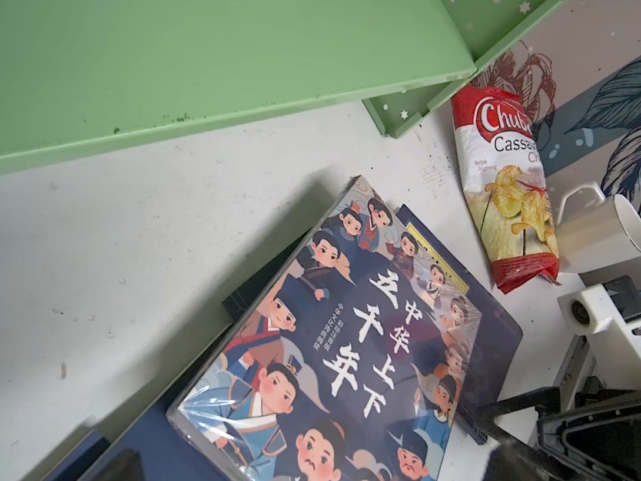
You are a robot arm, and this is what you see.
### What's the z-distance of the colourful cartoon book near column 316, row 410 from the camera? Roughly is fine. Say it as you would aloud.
Twenty-five centimetres

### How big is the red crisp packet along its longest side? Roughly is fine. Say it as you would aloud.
Twenty-five centimetres

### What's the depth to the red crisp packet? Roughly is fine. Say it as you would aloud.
Fifty-three centimetres

